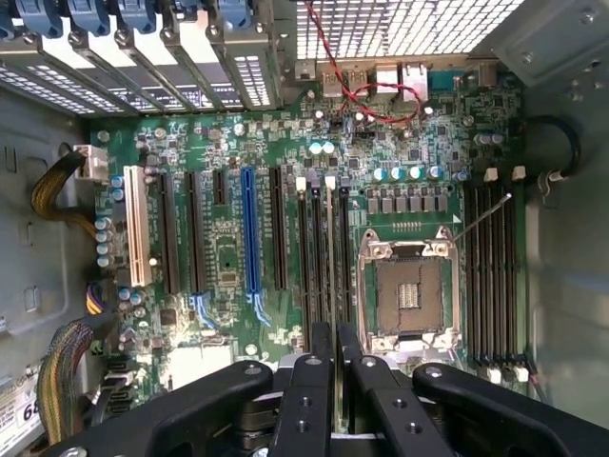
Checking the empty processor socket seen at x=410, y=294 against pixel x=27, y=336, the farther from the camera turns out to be the empty processor socket seen at x=410, y=294.
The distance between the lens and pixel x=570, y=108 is 9.1in.
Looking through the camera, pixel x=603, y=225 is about 8.3in away.
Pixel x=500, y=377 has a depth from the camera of 10.8in.
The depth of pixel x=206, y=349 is 11.1in.
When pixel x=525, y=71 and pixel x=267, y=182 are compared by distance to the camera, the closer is pixel x=525, y=71.
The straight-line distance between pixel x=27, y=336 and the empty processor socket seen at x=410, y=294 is 9.9in.
